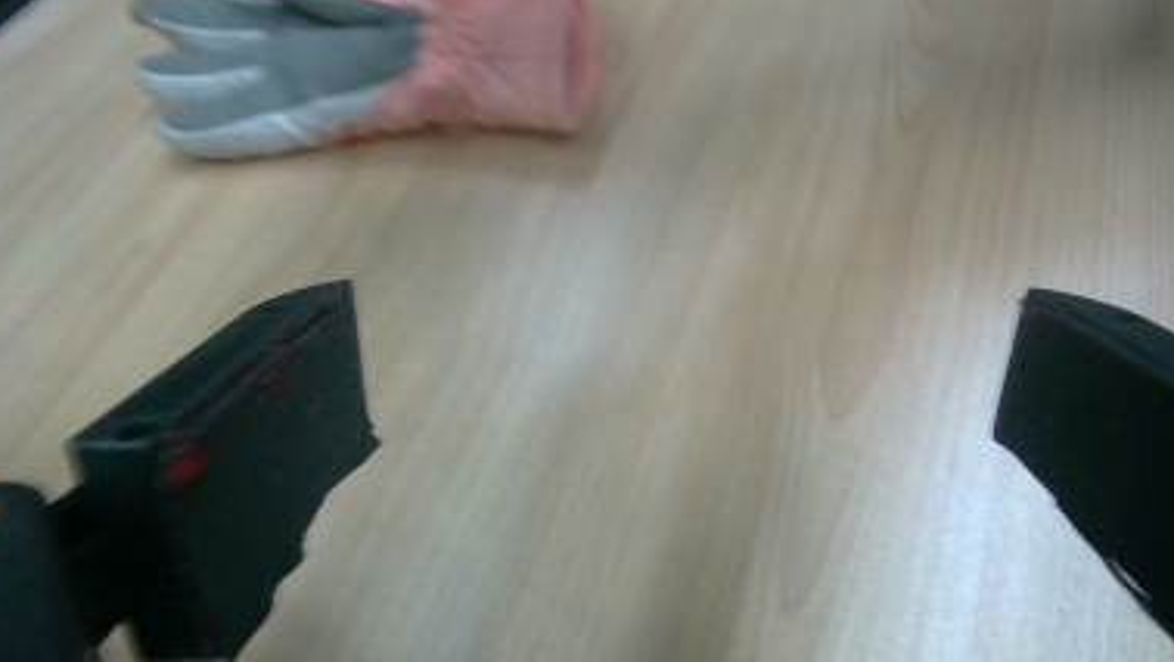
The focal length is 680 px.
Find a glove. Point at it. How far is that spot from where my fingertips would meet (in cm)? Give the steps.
Where the fingertips would meet: at (679, 328), depth ≈ 11.2 cm
Glove: at (355, 38), depth ≈ 27.5 cm
Ahead = object depth − fingertip depth = 27.5 − 11.2 = 16.3 cm
Right of the fingertips ≈ -11.7 cm
Down from the fingertips ≈ -10.9 cm
Distance = √(ahead² + right² + down²) = √(16.3² + (-11.7)² + (-10.9)²) = 22.8 cm
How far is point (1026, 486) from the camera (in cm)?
19.3
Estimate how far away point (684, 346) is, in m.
0.228
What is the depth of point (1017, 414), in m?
0.090
